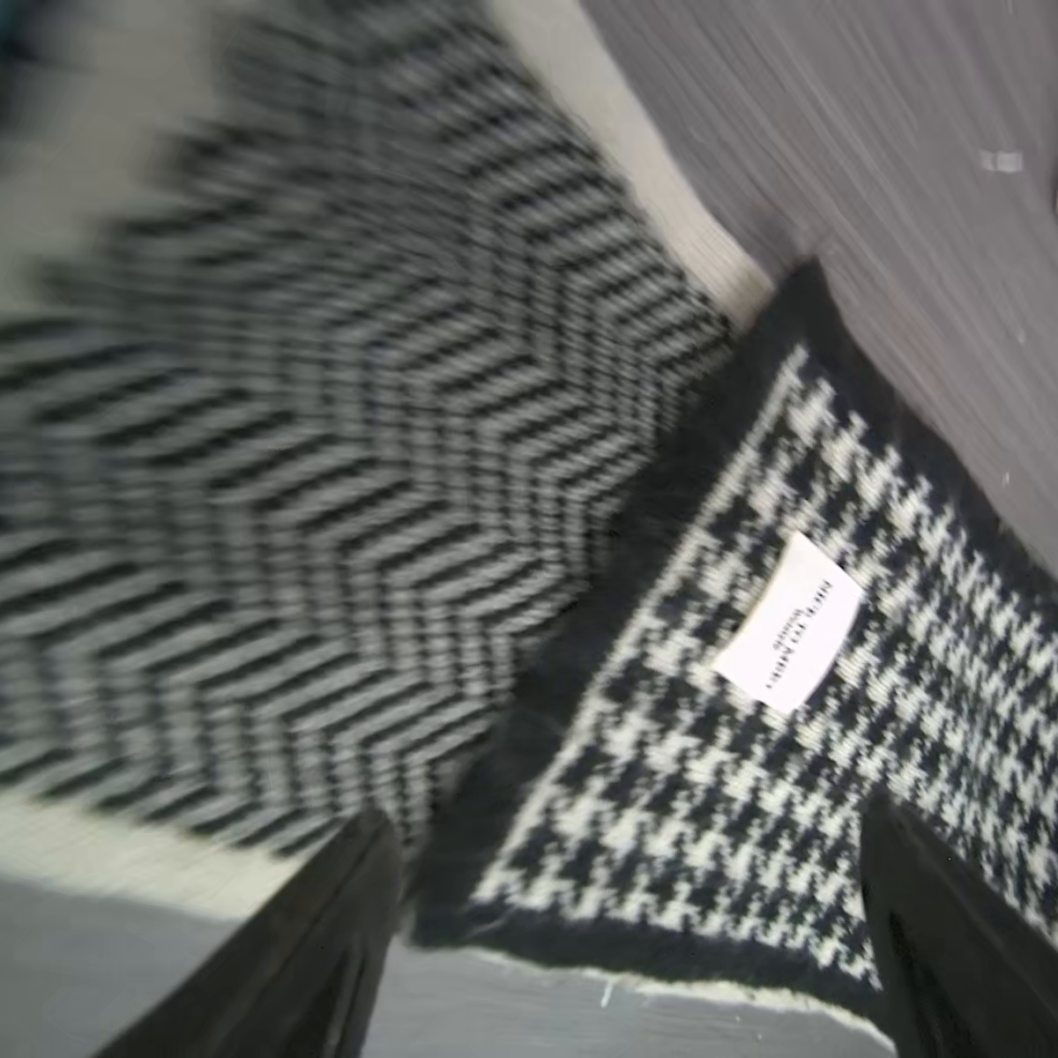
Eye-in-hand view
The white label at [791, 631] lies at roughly 19 centimeters from the camera.
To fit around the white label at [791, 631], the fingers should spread 5 centimeters.
